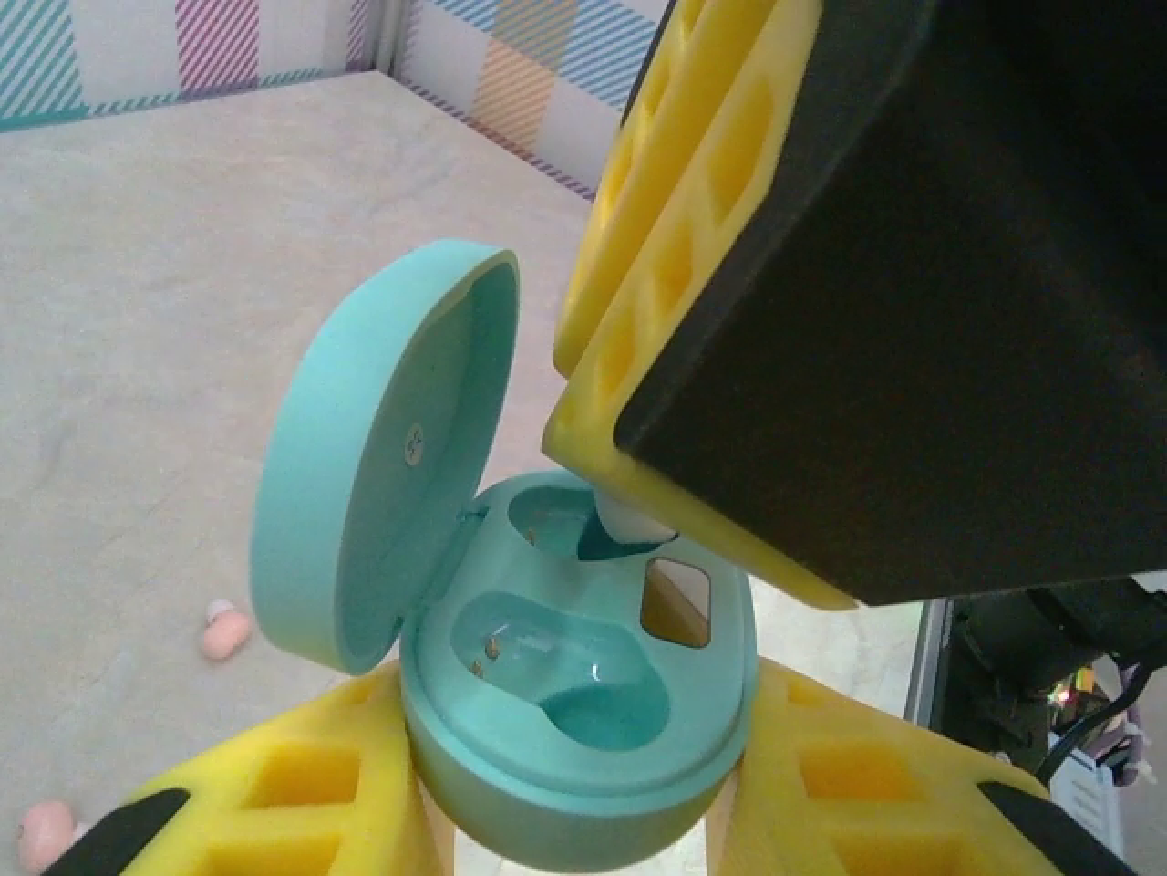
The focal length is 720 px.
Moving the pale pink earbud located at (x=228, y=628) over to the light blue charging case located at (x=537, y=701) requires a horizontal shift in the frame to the right.
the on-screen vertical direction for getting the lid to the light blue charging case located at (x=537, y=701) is down
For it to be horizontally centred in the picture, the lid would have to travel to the right.
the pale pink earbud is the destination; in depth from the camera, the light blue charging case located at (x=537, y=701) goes farther
